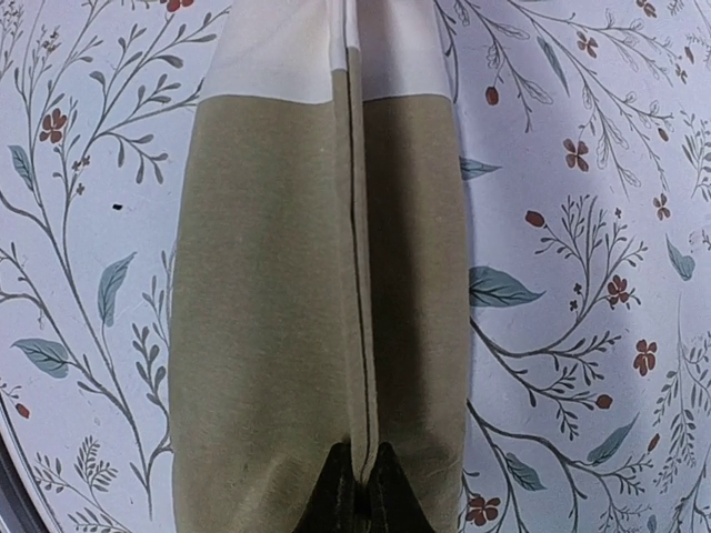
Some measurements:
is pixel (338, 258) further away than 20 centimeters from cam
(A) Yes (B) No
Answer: (B)
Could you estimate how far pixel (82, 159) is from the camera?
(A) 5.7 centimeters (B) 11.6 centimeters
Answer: (B)
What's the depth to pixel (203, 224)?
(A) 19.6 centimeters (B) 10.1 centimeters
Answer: (B)
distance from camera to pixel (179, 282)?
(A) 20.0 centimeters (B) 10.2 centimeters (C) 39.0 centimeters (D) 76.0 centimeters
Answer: (B)
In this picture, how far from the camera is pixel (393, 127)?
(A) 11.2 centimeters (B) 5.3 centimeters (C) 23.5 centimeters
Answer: (A)
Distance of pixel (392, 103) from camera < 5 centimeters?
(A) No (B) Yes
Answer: (A)
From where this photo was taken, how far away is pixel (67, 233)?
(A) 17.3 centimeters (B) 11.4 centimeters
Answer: (B)
